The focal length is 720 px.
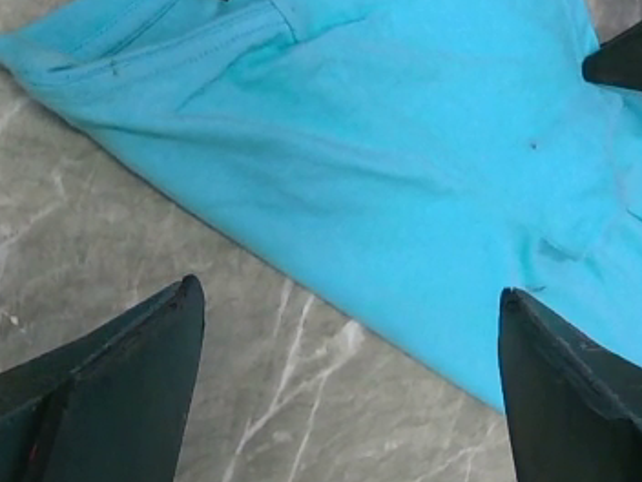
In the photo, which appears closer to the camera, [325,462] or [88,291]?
[88,291]

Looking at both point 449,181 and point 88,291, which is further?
point 449,181

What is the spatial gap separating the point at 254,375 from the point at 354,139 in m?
0.110

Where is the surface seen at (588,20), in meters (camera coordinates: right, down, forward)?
(0.148, -0.122, 0.381)

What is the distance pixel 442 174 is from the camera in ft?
1.132

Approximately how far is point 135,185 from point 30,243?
43mm

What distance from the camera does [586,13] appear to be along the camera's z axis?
0.381m

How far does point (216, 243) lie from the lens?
296 mm

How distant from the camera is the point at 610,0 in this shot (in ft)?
1.342

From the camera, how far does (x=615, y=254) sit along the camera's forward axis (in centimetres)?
41.3

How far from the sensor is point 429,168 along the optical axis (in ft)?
1.120

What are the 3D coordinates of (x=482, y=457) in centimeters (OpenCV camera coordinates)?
(8.6, 11.5, 37.6)

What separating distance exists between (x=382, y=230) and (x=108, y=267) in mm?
120

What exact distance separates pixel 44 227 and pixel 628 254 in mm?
325

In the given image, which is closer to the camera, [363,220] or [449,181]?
[363,220]

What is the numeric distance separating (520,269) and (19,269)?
0.241 metres

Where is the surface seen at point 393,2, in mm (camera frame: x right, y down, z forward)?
(33, -110, 324)

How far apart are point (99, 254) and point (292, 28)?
0.119 m

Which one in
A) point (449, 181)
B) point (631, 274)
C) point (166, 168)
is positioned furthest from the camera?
point (631, 274)

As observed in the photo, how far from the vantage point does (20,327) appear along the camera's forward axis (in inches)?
10.30

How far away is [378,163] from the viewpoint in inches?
12.59

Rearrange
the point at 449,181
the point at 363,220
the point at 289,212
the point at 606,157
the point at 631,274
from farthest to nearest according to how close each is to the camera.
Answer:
the point at 631,274
the point at 606,157
the point at 449,181
the point at 363,220
the point at 289,212

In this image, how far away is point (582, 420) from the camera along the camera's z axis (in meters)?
0.088
